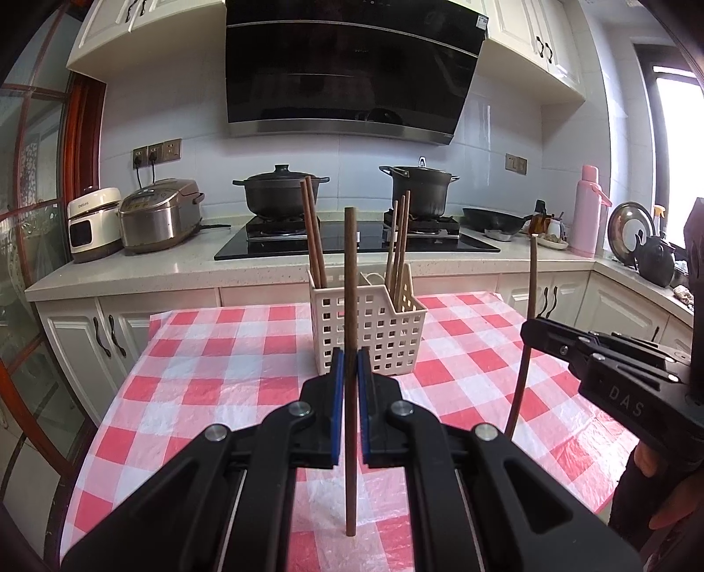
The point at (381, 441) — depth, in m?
0.070
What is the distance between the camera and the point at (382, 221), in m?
1.071
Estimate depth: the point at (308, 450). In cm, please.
6.7
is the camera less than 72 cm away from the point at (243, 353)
yes
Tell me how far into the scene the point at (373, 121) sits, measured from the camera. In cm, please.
89.2
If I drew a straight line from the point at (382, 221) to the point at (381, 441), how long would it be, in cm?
105.8
